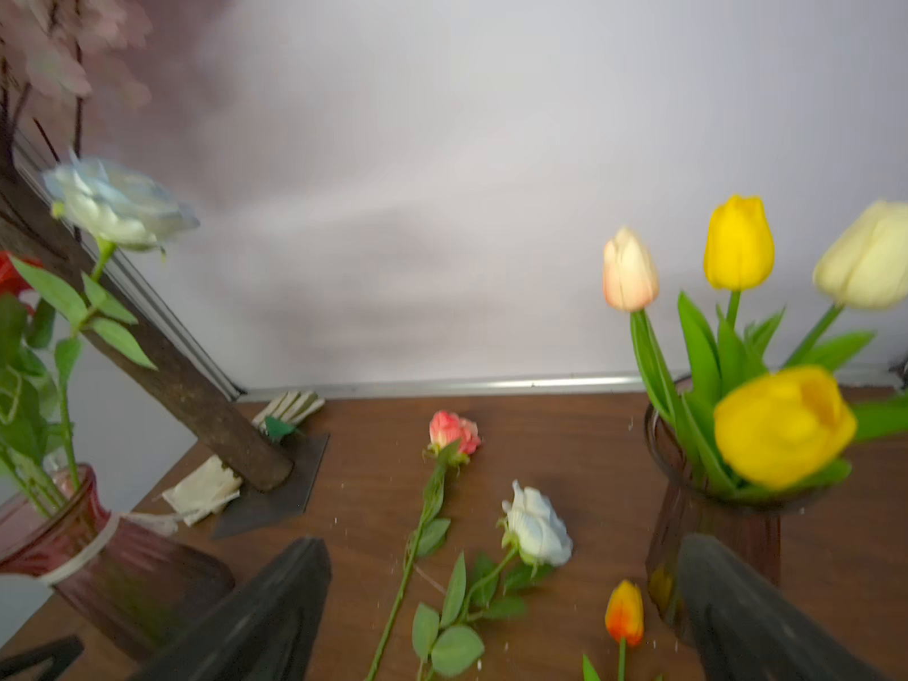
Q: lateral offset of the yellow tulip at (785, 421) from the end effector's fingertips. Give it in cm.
right 9.2

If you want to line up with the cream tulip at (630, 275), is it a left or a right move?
right

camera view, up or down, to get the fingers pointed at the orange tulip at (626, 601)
down

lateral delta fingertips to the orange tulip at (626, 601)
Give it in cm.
right 12.0

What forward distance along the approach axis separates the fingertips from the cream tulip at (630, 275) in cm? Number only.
16.1

